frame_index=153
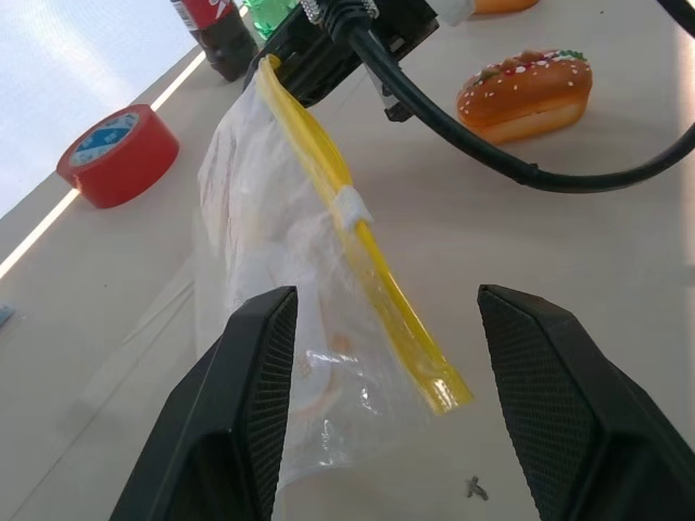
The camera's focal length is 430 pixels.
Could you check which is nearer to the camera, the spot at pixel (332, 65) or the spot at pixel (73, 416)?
the spot at pixel (332, 65)

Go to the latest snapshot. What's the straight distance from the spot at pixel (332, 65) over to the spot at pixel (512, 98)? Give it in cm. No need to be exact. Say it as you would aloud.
eleven centimetres

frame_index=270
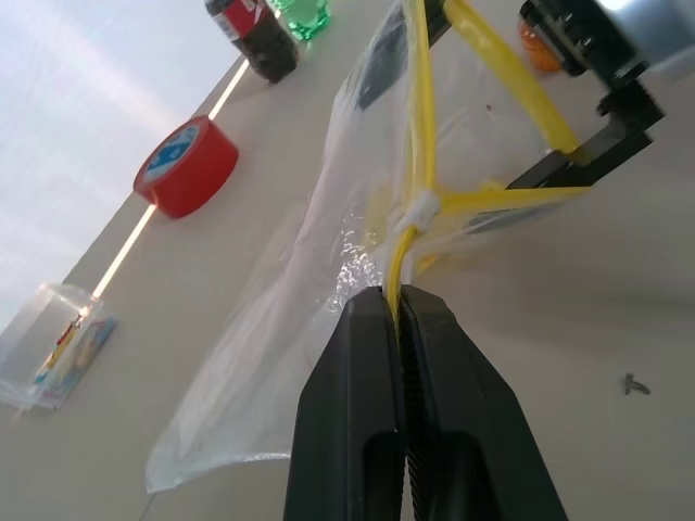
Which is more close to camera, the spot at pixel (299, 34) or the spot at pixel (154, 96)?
the spot at pixel (299, 34)

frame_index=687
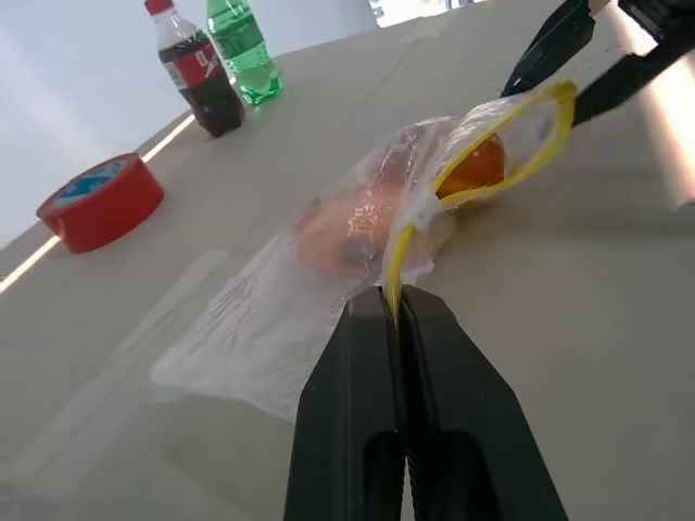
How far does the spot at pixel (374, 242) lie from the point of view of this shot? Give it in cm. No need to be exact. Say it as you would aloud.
twenty-three centimetres

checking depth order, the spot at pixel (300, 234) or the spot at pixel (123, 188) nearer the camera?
the spot at pixel (300, 234)

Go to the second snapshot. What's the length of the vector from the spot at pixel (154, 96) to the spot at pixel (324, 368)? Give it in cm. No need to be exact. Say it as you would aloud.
eighty-seven centimetres

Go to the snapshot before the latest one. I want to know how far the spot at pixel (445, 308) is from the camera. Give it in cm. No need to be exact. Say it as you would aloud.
eight centimetres

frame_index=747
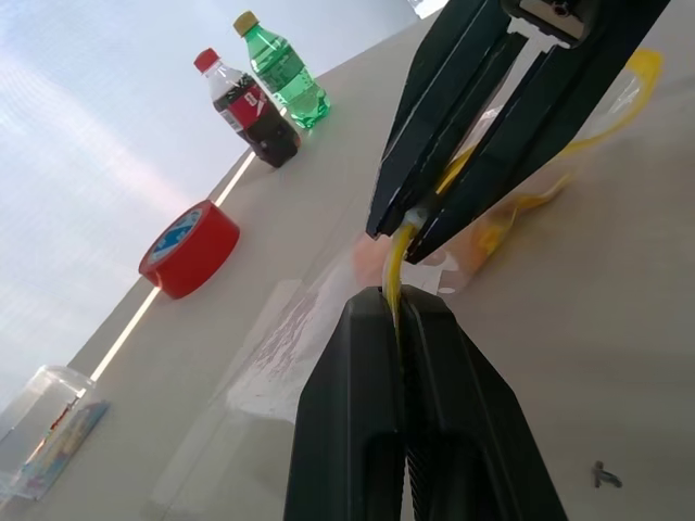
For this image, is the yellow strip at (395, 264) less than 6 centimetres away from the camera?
nope

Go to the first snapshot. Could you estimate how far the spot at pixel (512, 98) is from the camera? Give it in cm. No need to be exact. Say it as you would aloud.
twenty-four centimetres

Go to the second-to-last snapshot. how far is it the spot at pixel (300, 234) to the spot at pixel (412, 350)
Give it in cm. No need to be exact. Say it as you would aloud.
twenty centimetres

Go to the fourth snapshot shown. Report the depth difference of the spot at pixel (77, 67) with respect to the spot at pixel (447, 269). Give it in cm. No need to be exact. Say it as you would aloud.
fifty-one centimetres

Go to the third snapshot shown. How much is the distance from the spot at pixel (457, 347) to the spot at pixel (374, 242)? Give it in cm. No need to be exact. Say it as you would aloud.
sixteen centimetres

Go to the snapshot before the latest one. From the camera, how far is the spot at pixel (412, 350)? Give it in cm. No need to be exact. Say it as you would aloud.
seven centimetres

